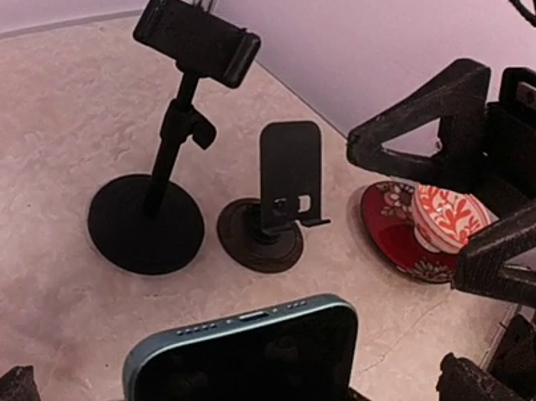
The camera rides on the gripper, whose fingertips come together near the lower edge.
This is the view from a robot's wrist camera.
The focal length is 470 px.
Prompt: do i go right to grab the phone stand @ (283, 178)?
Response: Yes.

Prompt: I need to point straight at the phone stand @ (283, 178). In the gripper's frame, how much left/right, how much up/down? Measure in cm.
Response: 4.5 to the right and 11.1 down

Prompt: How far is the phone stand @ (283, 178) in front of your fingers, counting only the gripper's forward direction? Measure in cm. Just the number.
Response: 31.0

